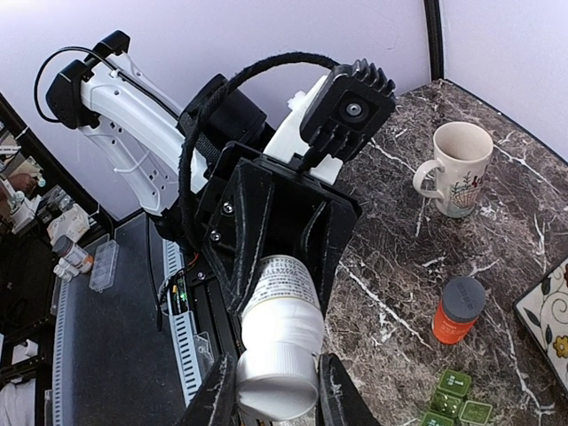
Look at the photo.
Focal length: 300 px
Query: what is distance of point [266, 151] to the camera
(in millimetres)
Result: 194 millimeters
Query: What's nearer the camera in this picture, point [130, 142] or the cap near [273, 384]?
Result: the cap near [273, 384]
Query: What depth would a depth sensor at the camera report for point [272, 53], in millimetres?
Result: 600 millimeters
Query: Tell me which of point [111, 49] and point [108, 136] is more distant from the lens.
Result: point [108, 136]
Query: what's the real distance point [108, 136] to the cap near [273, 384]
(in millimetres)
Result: 386 millimeters
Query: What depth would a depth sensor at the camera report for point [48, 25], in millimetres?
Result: 393 millimeters
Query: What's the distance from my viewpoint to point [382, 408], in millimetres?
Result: 321 millimeters
